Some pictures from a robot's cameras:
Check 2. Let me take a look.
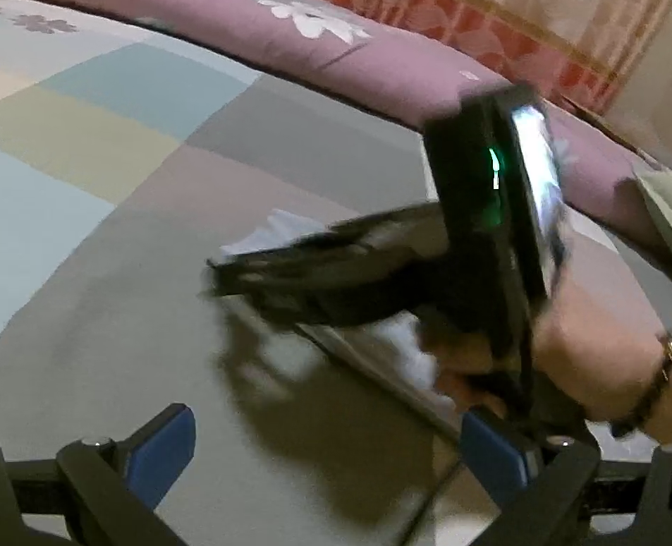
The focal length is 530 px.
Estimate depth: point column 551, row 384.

roughly 22.9 centimeters

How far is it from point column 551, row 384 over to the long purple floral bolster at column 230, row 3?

roughly 69.7 centimeters

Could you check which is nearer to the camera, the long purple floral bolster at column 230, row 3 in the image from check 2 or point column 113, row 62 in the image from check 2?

point column 113, row 62 in the image from check 2

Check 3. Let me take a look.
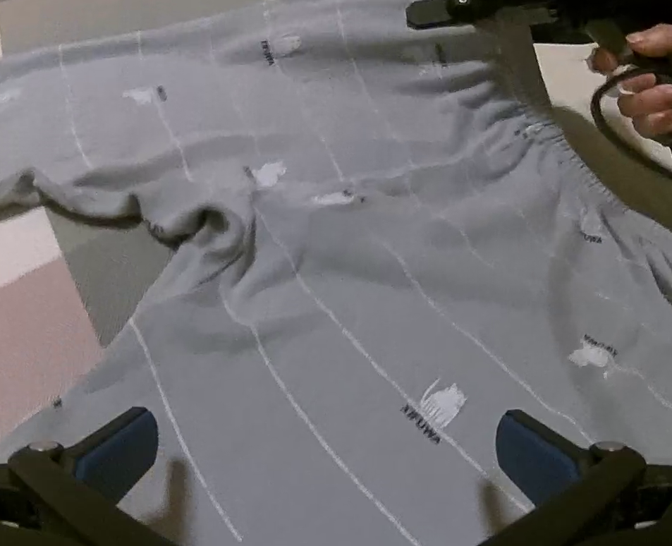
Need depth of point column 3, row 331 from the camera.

roughly 18.4 centimeters

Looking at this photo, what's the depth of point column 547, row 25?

roughly 30.3 centimeters

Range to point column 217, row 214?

roughly 22.3 centimeters

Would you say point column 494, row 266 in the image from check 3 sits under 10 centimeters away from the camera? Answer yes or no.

no

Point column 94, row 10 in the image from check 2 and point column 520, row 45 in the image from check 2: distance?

roughly 193.8 centimeters

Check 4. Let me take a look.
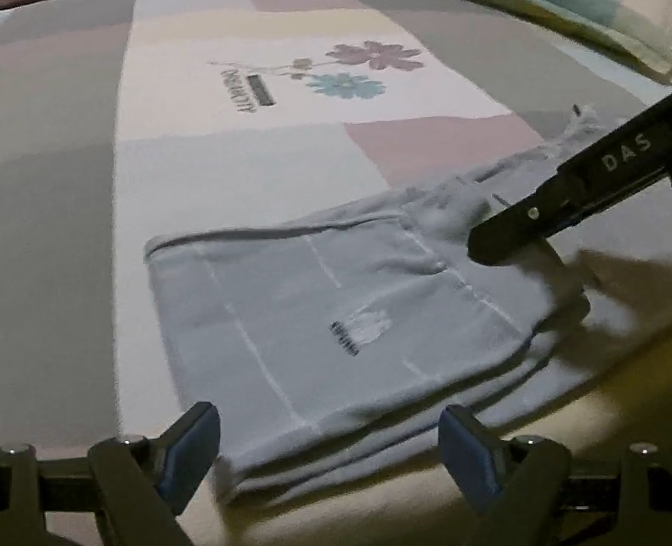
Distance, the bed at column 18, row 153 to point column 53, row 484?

roughly 34.8 centimeters

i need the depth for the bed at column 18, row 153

roughly 34.3 centimeters

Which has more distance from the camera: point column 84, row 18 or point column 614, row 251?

point column 84, row 18

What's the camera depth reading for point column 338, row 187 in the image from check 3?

roughly 26.8 centimeters

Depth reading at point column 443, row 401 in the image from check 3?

roughly 20.4 centimeters

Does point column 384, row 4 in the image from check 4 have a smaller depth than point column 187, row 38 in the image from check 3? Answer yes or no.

no

